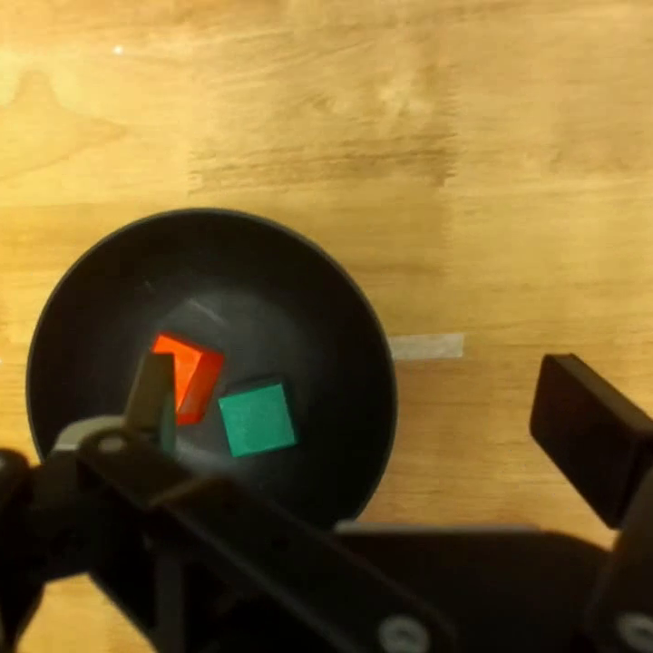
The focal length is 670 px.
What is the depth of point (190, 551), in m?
0.09
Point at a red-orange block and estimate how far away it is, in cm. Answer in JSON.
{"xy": [205, 384], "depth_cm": 34.9}
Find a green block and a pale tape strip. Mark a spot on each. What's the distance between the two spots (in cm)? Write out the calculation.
Green block: pixel (258, 419), depth ≈ 33.7 cm
Pale tape strip: pixel (429, 347), depth ≈ 34.5 cm
Offset in the image plane ≈ 9.6 cm
Depth offset = 34.5 − 33.7 = 0.8 cm
Distance = √(offset in the image plane² + depth offset²) = √(9.6² + 0.8²) = 9.6 cm
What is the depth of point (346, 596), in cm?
7.3
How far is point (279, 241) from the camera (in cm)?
29.6
